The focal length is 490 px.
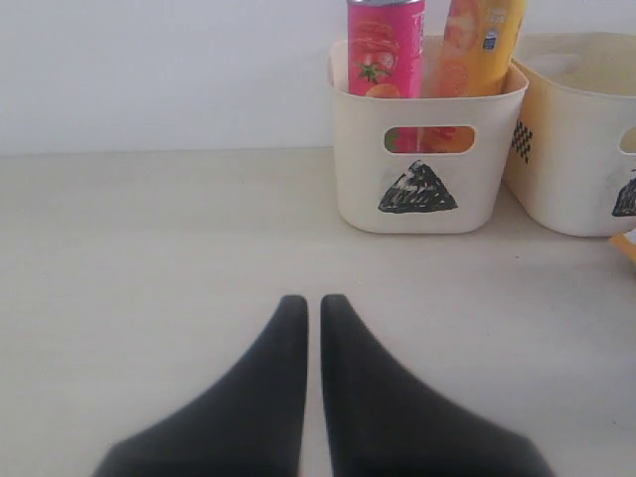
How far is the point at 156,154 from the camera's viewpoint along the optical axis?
68.9cm

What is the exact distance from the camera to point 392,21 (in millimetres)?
399

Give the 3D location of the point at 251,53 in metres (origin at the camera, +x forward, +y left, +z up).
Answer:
(0.627, 0.082, 0.208)

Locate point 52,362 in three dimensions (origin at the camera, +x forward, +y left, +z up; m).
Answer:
(0.360, 0.192, -0.106)

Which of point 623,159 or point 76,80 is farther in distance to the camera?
point 76,80

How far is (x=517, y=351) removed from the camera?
35.7 centimetres

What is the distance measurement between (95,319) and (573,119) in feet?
1.425

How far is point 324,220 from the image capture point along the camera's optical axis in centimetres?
52.2

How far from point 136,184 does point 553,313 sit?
479 millimetres

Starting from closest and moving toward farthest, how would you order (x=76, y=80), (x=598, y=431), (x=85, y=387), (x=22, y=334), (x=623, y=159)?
(x=598, y=431), (x=85, y=387), (x=22, y=334), (x=623, y=159), (x=76, y=80)

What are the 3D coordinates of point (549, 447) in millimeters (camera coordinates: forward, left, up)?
(291, -137, -136)

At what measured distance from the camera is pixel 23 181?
24.53 inches

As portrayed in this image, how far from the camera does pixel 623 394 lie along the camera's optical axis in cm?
32.3

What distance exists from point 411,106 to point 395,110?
14 millimetres

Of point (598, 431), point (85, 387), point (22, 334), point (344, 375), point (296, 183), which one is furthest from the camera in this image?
point (296, 183)

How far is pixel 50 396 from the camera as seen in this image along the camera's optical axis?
0.333m

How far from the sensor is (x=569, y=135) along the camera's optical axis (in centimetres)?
43.6

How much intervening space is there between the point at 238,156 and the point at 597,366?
0.489 m

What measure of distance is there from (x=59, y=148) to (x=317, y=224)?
1.383ft

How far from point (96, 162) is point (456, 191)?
0.483 m

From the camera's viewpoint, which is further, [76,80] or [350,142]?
[76,80]

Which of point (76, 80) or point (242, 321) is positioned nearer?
point (242, 321)

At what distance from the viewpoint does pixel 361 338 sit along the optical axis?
0.093 m
